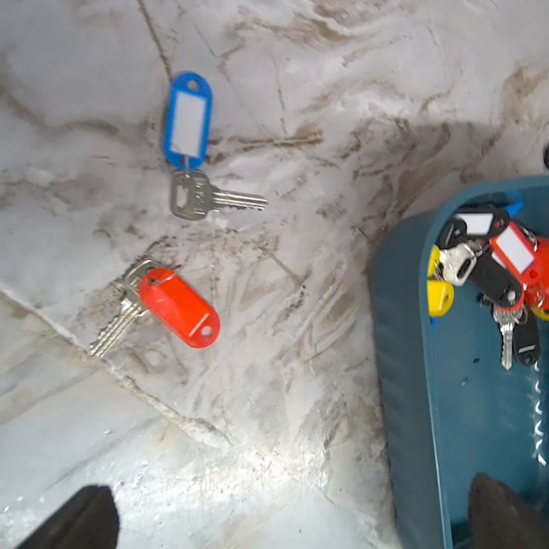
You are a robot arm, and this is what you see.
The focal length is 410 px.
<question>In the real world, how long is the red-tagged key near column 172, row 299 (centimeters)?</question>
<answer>4.7</answer>
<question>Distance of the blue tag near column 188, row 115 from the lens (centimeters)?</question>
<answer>21.2</answer>
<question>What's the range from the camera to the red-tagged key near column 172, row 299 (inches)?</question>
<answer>8.2</answer>
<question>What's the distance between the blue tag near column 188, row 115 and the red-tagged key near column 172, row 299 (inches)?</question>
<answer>3.5</answer>
